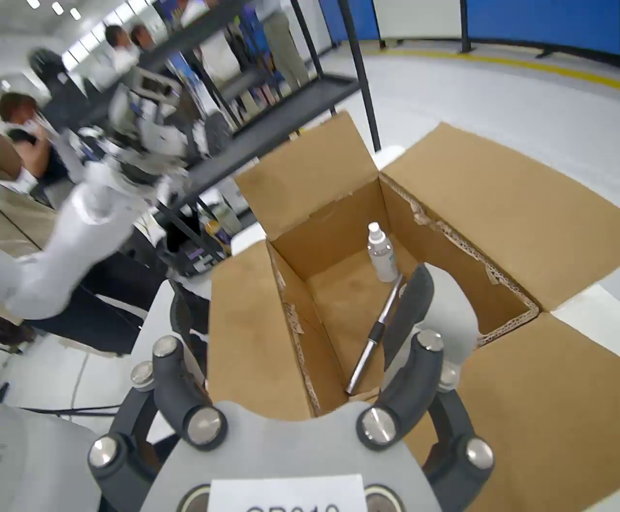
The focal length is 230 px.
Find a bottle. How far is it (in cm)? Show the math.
Pixel: (379, 246)
Endpoints: (370, 256), (392, 248)
Size in pixels = sqrt((392 - 370)**2 + (256 - 248)**2) = 23 px
Actual size ~ 3.9 cm
Depth = focal length * actual size / size in pixels = 230 * 3.9 / 23 = 39.0 cm
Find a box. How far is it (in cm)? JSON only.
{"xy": [521, 237], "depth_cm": 22.6}
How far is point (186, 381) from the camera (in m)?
0.070
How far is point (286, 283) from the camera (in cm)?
38.8
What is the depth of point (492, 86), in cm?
162.1
